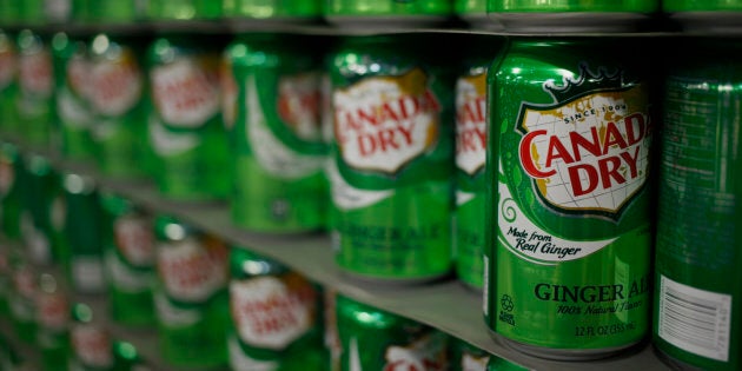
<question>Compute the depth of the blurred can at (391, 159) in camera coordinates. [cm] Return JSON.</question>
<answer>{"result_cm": 55.6}</answer>
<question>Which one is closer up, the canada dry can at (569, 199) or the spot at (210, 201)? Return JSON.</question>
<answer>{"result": "canada dry can at (569, 199)"}</answer>
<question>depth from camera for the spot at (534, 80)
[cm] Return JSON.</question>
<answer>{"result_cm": 46.1}</answer>
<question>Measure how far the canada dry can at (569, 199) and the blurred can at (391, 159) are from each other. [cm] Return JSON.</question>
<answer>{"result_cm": 11.6}</answer>
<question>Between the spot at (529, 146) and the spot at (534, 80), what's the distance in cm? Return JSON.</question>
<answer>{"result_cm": 2.6}</answer>
